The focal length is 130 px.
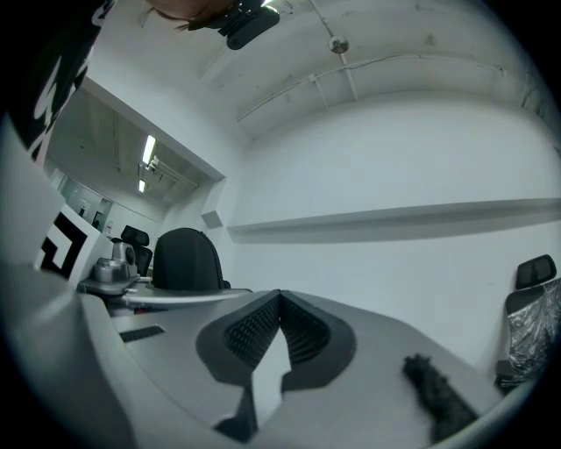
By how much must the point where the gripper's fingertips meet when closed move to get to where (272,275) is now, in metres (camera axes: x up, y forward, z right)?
(-0.412, 1.012, -0.076)

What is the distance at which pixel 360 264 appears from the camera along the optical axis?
2.605 feet

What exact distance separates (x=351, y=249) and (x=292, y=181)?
793 millimetres

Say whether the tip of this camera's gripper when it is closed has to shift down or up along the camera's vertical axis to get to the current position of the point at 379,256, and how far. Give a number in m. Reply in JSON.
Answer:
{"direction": "down", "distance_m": 0.167}

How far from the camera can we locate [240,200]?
1.548 meters

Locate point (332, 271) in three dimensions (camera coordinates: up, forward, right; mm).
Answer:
(-345, 878, 364)

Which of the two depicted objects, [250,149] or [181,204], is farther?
[181,204]

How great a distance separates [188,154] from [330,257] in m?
1.960

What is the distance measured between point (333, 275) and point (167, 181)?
200.65 inches

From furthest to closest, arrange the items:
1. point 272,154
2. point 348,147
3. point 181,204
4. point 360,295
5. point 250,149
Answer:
point 181,204 > point 250,149 > point 272,154 > point 348,147 > point 360,295

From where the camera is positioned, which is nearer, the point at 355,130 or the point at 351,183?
the point at 351,183

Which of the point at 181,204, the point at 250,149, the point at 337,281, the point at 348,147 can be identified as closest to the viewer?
the point at 337,281

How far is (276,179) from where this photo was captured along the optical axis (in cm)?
135.3

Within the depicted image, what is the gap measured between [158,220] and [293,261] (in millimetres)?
6117

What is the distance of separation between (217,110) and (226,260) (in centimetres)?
221.7

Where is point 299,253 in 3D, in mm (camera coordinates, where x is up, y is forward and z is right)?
(-255, 1074, 147)

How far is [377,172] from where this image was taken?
2.623ft

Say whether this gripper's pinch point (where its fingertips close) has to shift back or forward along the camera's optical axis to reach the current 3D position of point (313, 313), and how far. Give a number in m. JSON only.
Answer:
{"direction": "back", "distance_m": 0.038}

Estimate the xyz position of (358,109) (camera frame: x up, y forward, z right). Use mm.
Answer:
(1383, 1168, 927)

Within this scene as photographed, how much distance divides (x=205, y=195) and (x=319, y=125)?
8.181 feet

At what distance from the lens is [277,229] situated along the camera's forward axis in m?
1.297

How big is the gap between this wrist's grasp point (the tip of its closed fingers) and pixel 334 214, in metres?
0.858

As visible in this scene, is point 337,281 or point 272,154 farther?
point 272,154

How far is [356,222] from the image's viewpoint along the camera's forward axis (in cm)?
92.0

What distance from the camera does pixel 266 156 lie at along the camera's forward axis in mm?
1656

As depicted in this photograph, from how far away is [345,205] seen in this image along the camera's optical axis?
847 millimetres

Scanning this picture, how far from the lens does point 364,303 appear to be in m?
0.679
